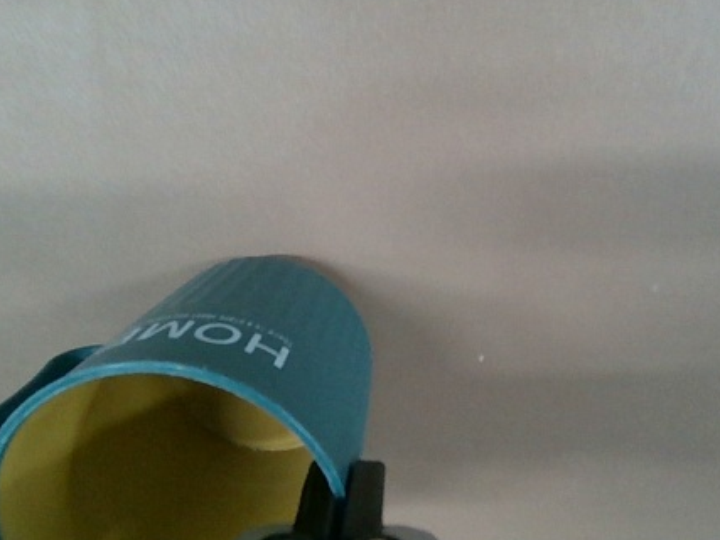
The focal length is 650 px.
Q1. Point to the cup, then give the depth in m. If it isn't there, say "unknown".
A1. (245, 346), 0.15 meters

